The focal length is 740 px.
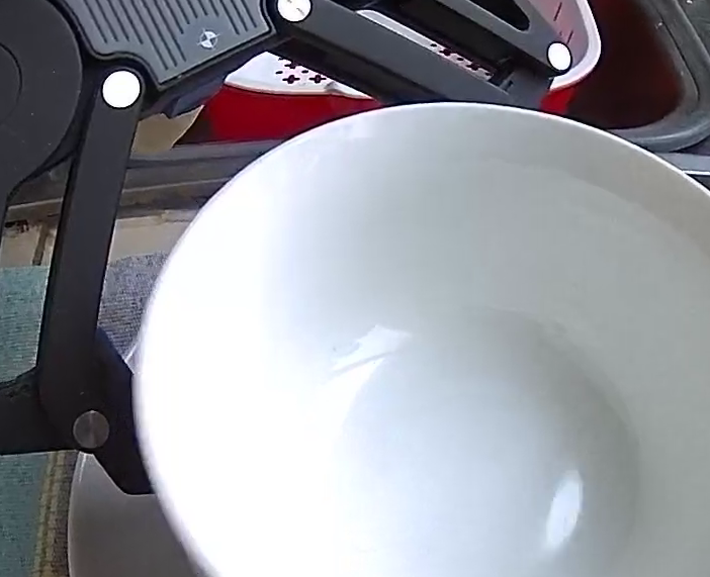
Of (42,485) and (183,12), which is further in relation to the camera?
(42,485)

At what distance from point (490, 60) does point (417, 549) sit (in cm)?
11.6

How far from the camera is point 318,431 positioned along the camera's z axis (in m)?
0.14

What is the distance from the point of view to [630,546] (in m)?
0.12

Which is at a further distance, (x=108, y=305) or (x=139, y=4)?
(x=108, y=305)

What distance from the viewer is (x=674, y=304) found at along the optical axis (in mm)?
126

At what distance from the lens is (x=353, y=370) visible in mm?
142

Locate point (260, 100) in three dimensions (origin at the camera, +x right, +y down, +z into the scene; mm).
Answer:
(-43, -83, 322)

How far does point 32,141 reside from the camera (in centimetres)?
12.7

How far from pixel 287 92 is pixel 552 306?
20.7 cm

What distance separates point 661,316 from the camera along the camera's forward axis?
0.13 m

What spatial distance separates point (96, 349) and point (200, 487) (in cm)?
4.9

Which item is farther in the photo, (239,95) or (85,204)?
(239,95)

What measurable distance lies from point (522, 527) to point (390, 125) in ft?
0.25

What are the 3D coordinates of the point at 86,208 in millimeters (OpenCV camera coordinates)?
(-50, -16, 133)

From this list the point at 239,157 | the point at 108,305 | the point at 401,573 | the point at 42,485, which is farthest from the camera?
the point at 239,157

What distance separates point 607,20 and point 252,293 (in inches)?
14.24

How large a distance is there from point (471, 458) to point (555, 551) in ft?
0.08

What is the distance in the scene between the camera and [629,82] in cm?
36.0

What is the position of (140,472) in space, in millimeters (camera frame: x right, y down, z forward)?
(-44, 35, 142)

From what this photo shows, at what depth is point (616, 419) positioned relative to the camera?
0.13 metres

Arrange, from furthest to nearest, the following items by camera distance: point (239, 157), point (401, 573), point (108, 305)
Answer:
1. point (239, 157)
2. point (108, 305)
3. point (401, 573)

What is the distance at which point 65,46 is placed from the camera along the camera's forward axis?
0.13m
